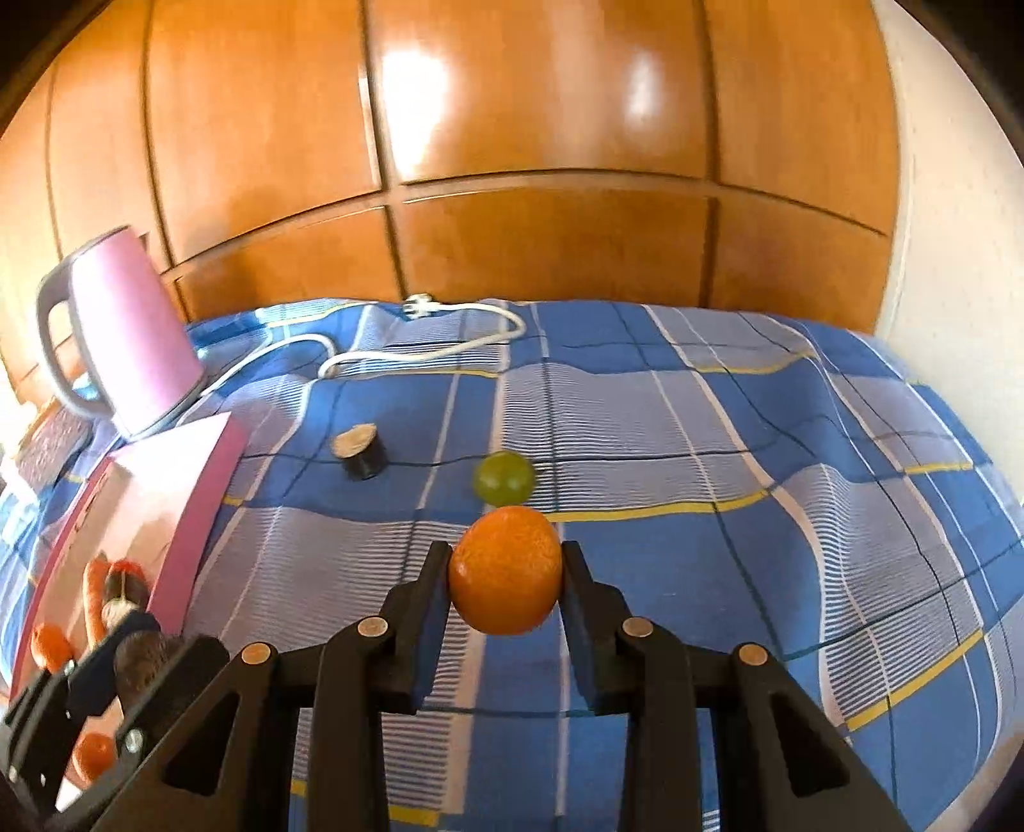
If the robot picked up the orange at (506, 561) and set it down at the green grape, would the object move farther from the camera or closer to the camera? Return JSON.
=> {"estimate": "farther"}
Is the measured width of the orange at (506, 561) above 57 mm? Return JSON.
=> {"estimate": false}
